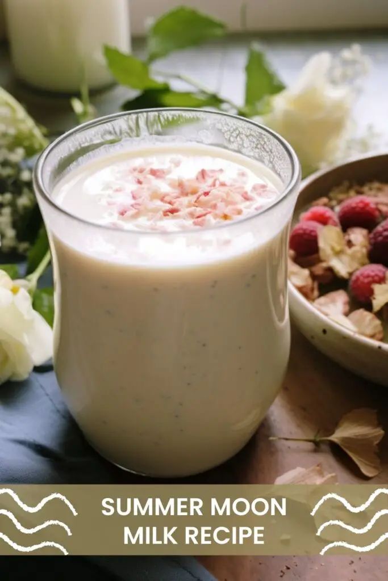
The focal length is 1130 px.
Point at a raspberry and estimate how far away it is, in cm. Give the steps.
Position in the image: (358, 213)
Edge pixels: (338, 213), (379, 213)
Size in the image = 379 − 338 = 41 px
True size ≈ 1.7 cm
Distance = focal length × true size ÷ size in the image = 1130 × 1.7 ÷ 41 = 46.9 cm
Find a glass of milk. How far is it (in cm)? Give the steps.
Position in the image: (168, 281)
Edge pixels: (168, 109), (171, 475)
Size in the image = √((171 − 168)² + (475 − 109)²) = 366 px
True size ≈ 11.9 cm
Distance = focal length × true size ÷ size in the image = 1130 × 11.9 ÷ 366 = 36.7 cm
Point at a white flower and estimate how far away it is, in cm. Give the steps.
Position in the image: (313, 113)
Edge pixels: (308, 172), (320, 52)
Size in the image = √((320 − 308)² + (172 − 52)²) = 121 px
True size ≈ 5.5 cm
Distance = focal length × true size ÷ size in the image = 1130 × 5.5 ÷ 121 = 51.4 cm
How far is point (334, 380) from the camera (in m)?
0.421
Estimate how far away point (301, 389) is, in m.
0.416
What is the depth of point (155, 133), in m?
0.409
